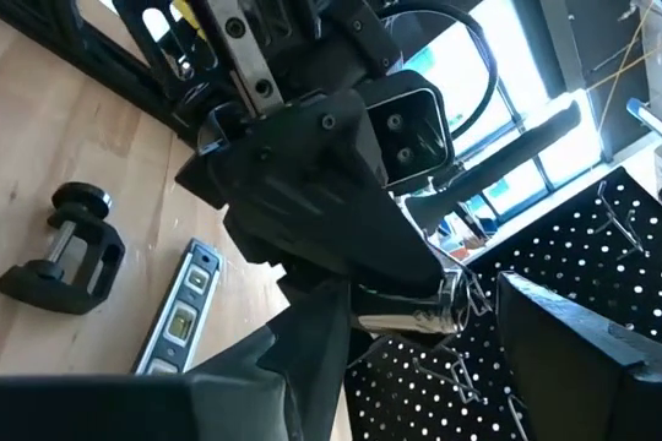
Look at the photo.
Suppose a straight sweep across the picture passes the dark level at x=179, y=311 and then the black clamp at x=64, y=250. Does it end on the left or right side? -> left
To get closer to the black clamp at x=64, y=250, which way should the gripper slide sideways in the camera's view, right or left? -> left
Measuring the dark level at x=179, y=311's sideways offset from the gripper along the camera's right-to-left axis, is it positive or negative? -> positive
